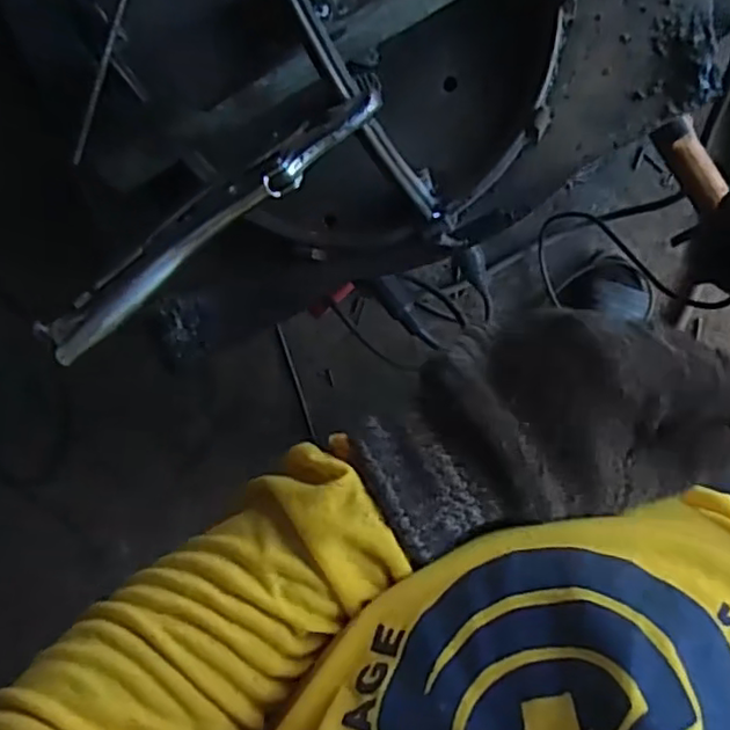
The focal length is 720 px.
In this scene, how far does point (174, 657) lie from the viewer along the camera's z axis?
269mm

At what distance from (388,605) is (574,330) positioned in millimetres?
132

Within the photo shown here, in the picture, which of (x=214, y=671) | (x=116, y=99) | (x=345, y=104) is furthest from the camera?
(x=116, y=99)

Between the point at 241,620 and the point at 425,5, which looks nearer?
the point at 241,620

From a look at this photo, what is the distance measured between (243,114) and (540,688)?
0.30m

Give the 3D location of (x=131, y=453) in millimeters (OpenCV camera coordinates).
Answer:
(-457, 183, 1465)

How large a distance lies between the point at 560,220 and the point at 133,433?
903 millimetres

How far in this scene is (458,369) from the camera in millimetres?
297

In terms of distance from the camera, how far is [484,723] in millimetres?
229

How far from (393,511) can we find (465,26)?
0.26m

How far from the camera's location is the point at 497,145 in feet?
1.23

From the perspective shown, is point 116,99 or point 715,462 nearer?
point 715,462

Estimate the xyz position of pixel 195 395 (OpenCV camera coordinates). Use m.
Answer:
(-0.319, 0.065, 1.412)

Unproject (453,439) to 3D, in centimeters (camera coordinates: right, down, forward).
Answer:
(3.7, 3.1, 28.6)

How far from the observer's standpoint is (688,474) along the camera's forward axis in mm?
288

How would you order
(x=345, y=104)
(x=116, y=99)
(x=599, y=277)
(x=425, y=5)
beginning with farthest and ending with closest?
(x=599, y=277) > (x=116, y=99) > (x=425, y=5) > (x=345, y=104)

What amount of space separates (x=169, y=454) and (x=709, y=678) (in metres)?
1.33

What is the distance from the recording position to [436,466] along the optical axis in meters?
0.28

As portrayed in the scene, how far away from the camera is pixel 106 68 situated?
1.327ft

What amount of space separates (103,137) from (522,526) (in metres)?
0.30

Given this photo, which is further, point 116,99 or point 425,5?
point 116,99

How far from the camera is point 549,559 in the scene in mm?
267

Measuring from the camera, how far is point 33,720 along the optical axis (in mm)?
260
